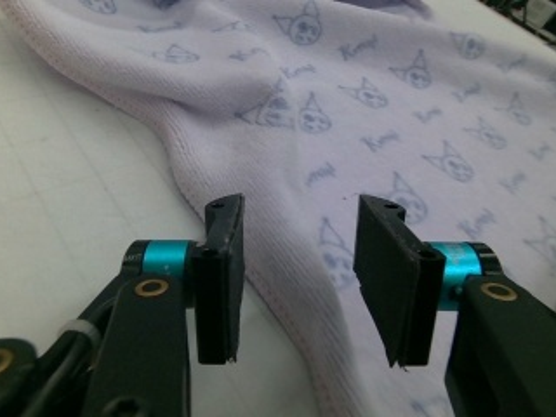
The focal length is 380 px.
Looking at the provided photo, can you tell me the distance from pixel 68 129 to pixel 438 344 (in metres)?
0.148

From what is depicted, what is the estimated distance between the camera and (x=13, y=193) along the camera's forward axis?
0.380ft

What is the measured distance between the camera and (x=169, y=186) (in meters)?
0.132

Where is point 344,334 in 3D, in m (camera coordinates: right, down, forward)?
(0.017, 0.032, 0.096)

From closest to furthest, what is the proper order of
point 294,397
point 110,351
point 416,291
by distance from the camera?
point 110,351
point 416,291
point 294,397

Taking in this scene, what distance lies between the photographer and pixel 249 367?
10.6 cm

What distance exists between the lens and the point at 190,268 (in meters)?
0.076

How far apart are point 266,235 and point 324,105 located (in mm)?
114

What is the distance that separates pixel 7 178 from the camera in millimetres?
119

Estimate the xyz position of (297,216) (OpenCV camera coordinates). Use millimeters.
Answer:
(7, 3, 129)

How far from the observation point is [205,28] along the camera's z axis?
19.7 cm

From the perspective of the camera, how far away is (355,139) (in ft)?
0.637

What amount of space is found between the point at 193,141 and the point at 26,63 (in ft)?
0.273

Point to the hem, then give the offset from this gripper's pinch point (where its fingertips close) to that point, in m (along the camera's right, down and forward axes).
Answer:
[304,294], offset (0.002, 0.015, -0.014)

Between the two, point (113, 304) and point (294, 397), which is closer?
point (113, 304)

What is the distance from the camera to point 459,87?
0.267m

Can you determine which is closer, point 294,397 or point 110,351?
point 110,351

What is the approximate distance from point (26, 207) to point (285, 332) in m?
0.088
